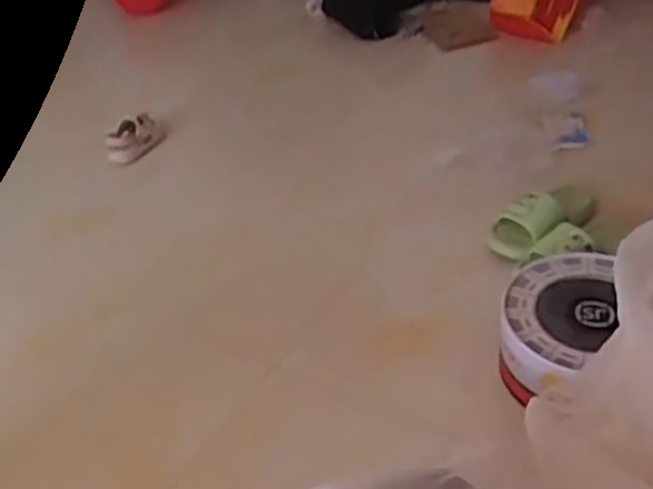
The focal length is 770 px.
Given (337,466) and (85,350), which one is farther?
(85,350)

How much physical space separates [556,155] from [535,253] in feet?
1.376

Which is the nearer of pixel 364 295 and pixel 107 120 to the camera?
pixel 364 295

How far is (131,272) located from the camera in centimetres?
203.8

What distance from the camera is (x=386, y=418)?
1.552 m

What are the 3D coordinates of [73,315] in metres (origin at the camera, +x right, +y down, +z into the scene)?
(-0.653, 0.183, 2.003)

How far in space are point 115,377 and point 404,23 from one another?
1306 mm

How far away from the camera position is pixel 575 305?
1159 mm

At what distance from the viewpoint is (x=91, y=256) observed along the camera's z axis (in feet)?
6.630

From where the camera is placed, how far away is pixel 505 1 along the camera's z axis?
93.87 inches

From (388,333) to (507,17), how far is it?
1.295m

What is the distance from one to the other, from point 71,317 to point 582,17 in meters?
1.646

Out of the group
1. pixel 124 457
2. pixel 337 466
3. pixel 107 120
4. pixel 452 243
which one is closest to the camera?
pixel 452 243

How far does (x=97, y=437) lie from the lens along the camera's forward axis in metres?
1.872

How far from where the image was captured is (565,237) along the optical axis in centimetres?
132.0

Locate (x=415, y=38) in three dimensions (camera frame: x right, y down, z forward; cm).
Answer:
(25.8, -59.7, 224.4)

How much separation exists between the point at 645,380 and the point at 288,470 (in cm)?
120.3

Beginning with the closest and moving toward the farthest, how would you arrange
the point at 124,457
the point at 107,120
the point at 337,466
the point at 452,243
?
the point at 452,243 < the point at 337,466 < the point at 124,457 < the point at 107,120

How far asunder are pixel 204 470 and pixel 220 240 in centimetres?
59.9

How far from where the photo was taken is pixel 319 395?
161.7 cm

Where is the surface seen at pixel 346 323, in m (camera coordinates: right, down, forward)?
(0.041, 0.163, 1.590)

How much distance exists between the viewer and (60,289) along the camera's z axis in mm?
1996

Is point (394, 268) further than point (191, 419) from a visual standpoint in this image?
No
